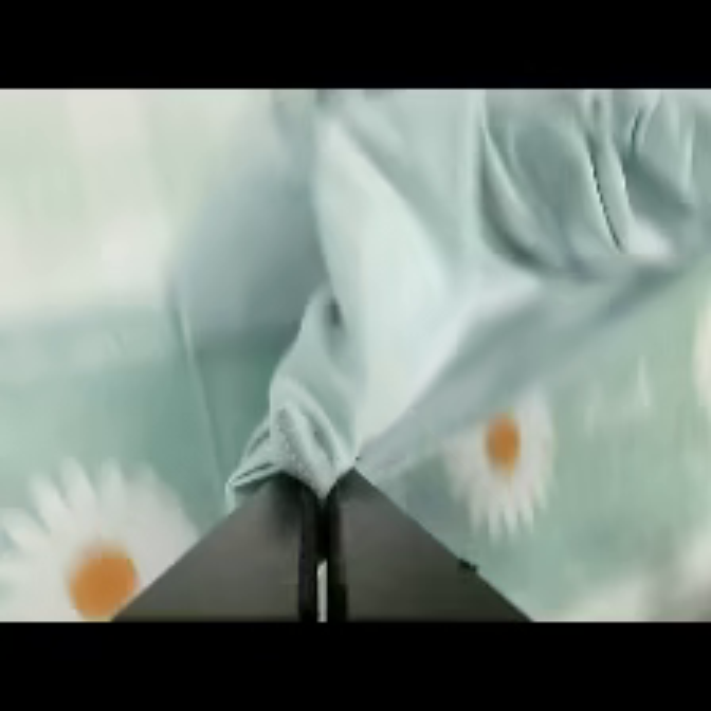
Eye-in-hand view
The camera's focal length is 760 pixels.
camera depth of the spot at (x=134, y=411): 15.9 in
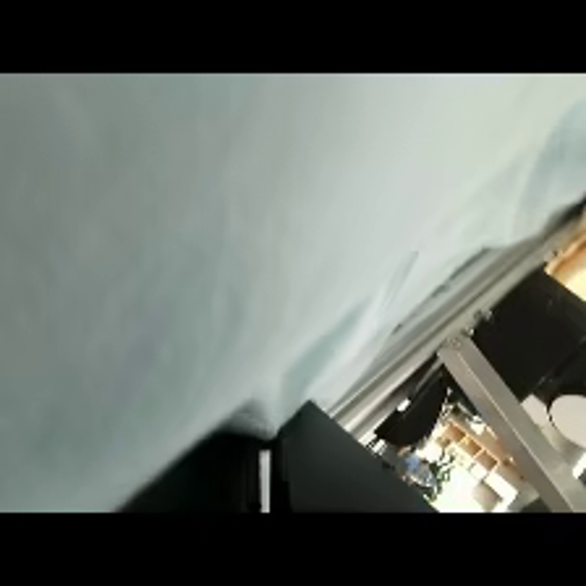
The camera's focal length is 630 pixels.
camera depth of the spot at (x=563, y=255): 23.8 in
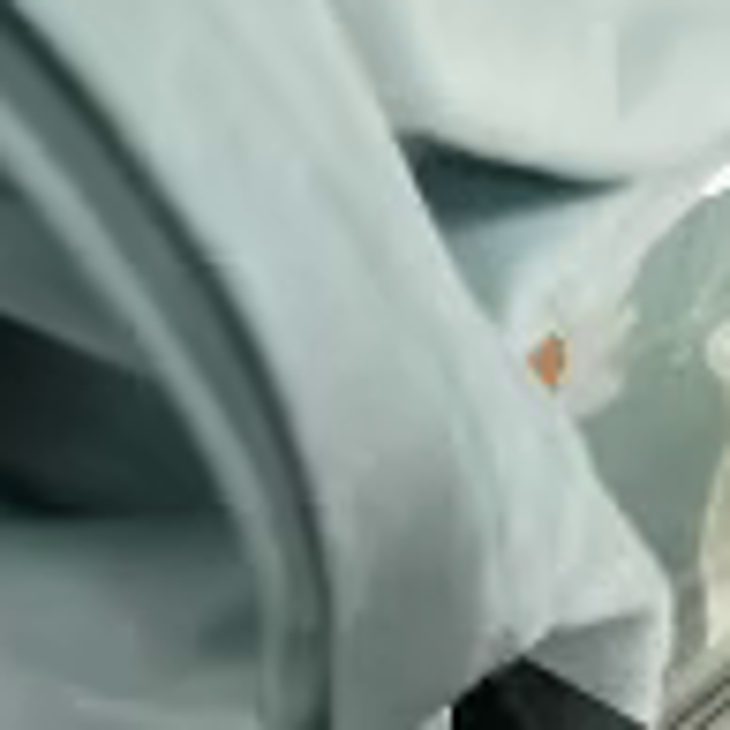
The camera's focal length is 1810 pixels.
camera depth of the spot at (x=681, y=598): 24.9 in
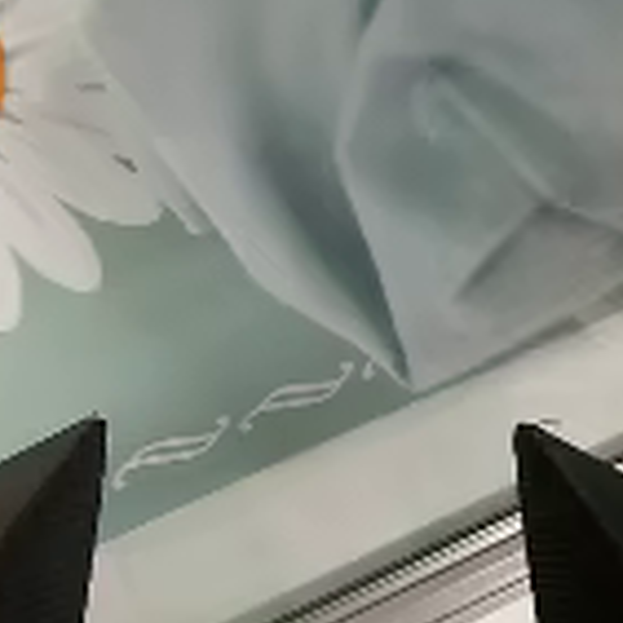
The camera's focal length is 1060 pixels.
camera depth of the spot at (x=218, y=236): 9.8 in
